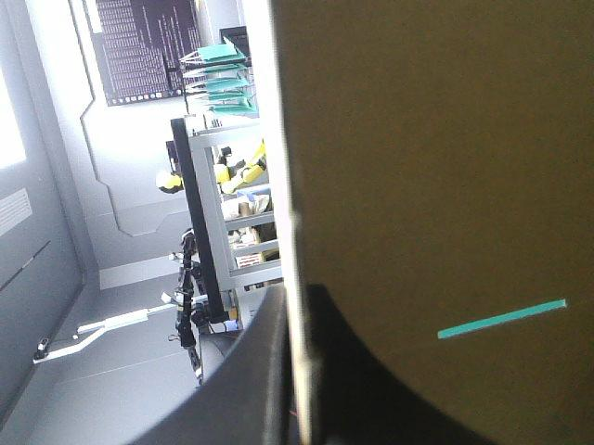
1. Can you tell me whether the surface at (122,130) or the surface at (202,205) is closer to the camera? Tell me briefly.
That would be the surface at (202,205).
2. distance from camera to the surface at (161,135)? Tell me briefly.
The depth is 6.54m.
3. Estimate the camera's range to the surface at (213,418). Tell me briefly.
I'd say 0.06m.
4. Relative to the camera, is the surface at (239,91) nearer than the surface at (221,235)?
no
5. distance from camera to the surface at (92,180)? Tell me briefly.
The surface at (92,180) sits about 6.44m away.
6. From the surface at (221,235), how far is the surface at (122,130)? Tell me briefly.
Just about 4.81m.
